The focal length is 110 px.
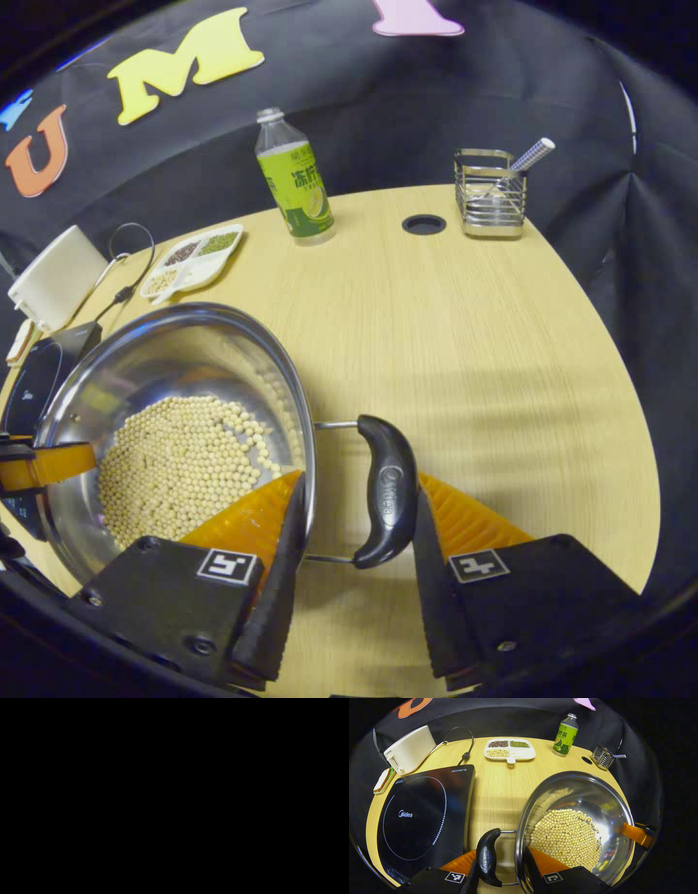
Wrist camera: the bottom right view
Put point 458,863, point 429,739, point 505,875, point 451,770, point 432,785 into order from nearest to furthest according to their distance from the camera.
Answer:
point 458,863 < point 505,875 < point 432,785 < point 451,770 < point 429,739

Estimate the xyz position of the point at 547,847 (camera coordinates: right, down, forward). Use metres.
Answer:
(0.048, 0.104, 0.170)

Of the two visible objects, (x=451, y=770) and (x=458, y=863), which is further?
(x=451, y=770)

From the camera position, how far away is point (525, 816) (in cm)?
12.8

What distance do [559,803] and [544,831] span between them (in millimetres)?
73

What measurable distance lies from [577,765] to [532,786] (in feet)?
0.805

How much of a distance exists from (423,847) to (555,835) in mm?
233

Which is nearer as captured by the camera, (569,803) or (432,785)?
(432,785)

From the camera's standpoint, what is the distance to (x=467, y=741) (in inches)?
15.18

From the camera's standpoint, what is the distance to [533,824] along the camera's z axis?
18.3cm

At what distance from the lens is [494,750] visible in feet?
1.045

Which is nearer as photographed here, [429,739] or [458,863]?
[458,863]

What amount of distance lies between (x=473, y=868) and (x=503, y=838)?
10.4 centimetres

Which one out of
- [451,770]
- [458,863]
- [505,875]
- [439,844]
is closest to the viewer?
[458,863]

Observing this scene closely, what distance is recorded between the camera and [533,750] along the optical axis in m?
0.344

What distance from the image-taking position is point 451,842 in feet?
0.361

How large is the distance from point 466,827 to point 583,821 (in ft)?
0.790

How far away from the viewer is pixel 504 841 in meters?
0.176

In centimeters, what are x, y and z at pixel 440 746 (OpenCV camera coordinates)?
(-38.5, -29.1, 35.2)

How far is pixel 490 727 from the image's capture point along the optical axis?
0.433 meters

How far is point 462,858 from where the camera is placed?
0.088 meters

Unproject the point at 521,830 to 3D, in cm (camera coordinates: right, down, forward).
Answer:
(-0.2, 4.4, 11.8)

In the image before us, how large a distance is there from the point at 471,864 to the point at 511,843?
0.101m
